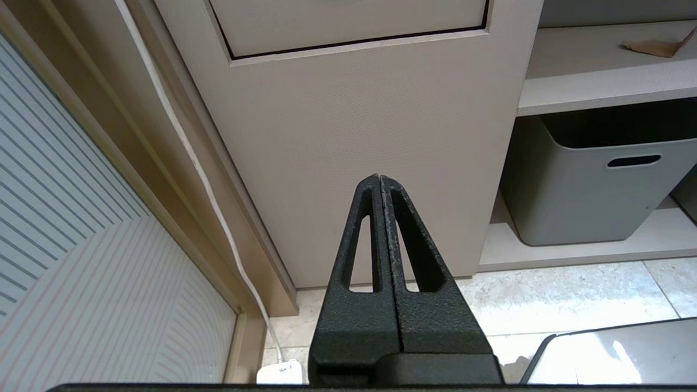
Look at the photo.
The range offset of the surface at (564, 306) beyond the surface at (43, 322) is 0.416 m.
Taking depth into account, the surface at (43, 322) and the surface at (668, 279) are 1.044 m apart.
Comparing the surface at (454, 72) and the surface at (51, 328), the smaller distance from the camera belongs to the surface at (51, 328).
